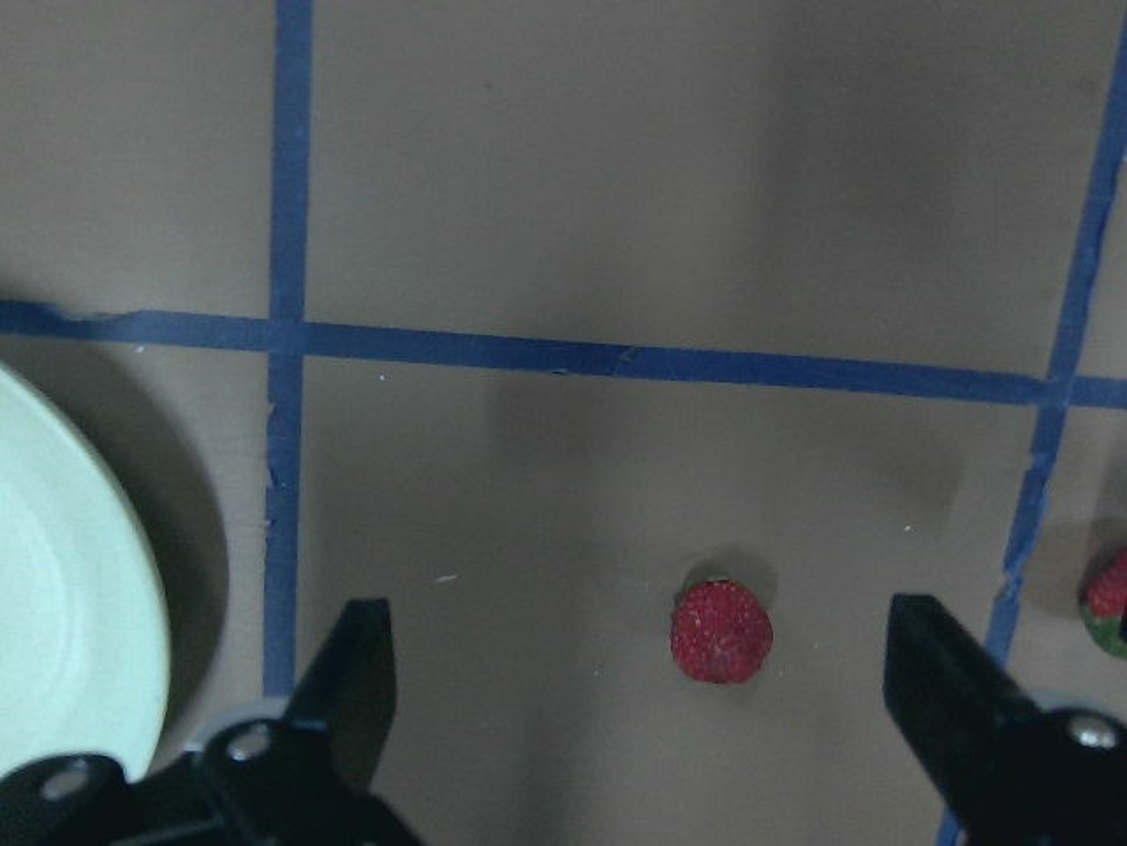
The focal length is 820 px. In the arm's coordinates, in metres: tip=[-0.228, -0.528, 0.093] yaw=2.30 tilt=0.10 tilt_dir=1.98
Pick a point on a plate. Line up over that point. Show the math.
Plate: at (83, 617)
Where the gripper would land: (590, 472)
Error right in the image ≈ -0.152 m
Error up in the image ≈ -0.035 m
Image right, in the arm's axes = (cos(yaw), sin(yaw)) = (cos(2.30), sin(2.30)) = (-0.666, 0.746)
Image up, in the arm's axes = (-sin(yaw), cos(yaw)) = (-0.746, -0.666)
Move = error right · image right + error up · image up = -0.152 · (-0.666, 0.746) + (-0.035) · (-0.746, -0.666) = (0.127, -0.090) m
Goal = tip + move = (-0.228, -0.528) + (0.127, -0.090) = (-0.101, -0.618) m
Length of the move = √(0.127² + (-0.090)²) = 0.156 m
Already lined up (within 0.02 m)? 0.156 ≥ 0.02, so no
